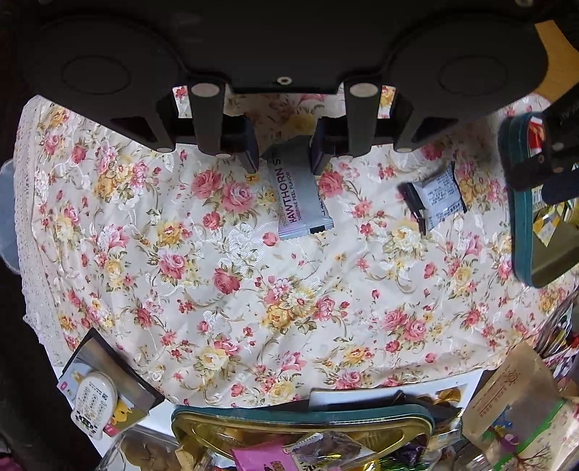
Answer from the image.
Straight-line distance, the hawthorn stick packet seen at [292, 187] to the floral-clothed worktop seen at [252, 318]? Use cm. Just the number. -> 14.3
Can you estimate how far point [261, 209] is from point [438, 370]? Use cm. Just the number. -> 25.1
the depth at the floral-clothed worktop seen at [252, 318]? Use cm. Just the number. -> 23.9
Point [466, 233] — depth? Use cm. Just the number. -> 22.6
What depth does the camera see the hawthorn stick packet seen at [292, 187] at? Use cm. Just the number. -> 14.5
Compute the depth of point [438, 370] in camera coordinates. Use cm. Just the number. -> 22.9
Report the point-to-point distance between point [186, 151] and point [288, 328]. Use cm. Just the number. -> 18.2
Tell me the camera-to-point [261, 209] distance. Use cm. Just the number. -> 22.6
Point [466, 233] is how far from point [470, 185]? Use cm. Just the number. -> 4.8
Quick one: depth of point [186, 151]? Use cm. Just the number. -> 21.6
